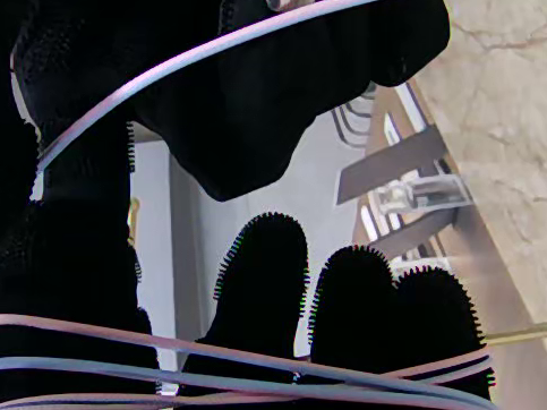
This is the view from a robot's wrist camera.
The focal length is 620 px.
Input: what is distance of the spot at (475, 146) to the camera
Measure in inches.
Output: Close to 23.3 inches.
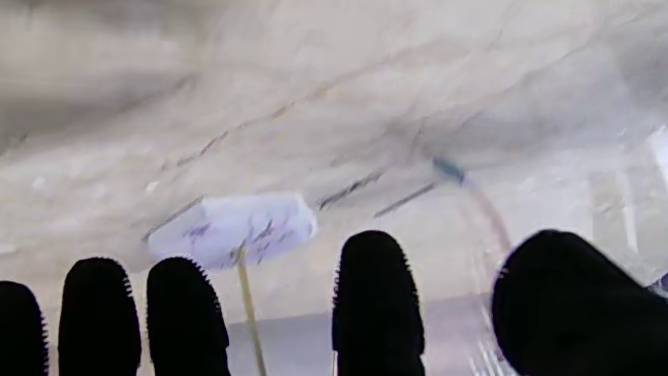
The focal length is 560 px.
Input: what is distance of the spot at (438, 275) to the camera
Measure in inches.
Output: Close to 23.8 inches.
